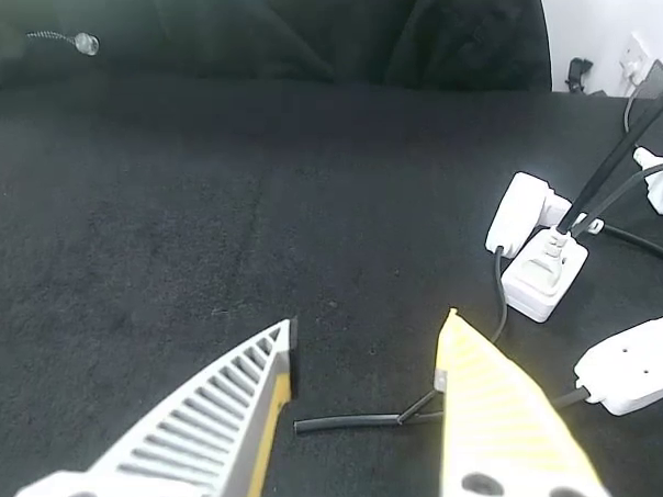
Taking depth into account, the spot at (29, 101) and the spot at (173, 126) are 124 mm apart.
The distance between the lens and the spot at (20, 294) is 263 mm.
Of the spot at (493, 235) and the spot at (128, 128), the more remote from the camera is the spot at (128, 128).
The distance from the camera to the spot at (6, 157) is 342 mm.
